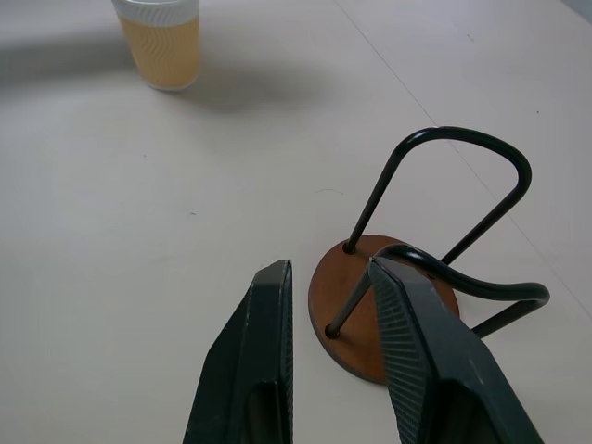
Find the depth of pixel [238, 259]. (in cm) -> The depth is 25.2 centimeters.
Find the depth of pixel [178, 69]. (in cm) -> The depth is 32.3 centimeters.
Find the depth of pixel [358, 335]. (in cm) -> The depth is 22.8 centimeters.
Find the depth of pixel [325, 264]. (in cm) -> The depth is 25.2 centimeters.
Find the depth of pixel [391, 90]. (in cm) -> The depth is 38.0 centimeters.
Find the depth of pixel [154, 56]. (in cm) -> The depth is 30.5 centimeters.
